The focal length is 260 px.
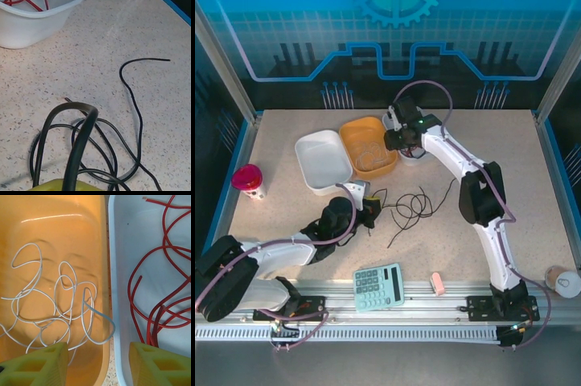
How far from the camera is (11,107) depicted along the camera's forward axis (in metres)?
0.259

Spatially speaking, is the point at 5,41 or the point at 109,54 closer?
the point at 5,41

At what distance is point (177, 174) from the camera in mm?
311

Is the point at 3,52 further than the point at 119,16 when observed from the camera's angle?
No

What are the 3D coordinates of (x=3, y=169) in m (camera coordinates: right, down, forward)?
(-0.080, 0.064, 0.212)

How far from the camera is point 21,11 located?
0.264 meters

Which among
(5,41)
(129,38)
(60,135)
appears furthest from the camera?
(129,38)

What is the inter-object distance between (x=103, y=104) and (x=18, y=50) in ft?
0.422

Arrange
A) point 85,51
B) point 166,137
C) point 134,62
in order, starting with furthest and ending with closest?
point 134,62 → point 85,51 → point 166,137

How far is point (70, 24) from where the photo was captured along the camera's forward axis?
16.53 inches

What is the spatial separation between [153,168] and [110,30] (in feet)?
0.863

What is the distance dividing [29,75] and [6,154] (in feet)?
0.360

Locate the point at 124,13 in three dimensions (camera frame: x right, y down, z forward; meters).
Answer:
(0.058, -0.169, 0.543)

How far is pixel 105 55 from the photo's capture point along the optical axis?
40.5 centimetres

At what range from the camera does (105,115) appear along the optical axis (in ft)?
1.045

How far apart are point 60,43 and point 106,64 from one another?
0.248ft

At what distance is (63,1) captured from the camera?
1.259ft

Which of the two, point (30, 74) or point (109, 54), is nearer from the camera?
point (30, 74)

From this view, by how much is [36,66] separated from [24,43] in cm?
3.1

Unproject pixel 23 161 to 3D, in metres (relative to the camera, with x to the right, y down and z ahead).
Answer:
(-0.066, 0.060, 0.227)

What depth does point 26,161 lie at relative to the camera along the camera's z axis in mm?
228

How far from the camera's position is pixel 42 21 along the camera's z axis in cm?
29.4

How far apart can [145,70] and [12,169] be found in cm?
28.4
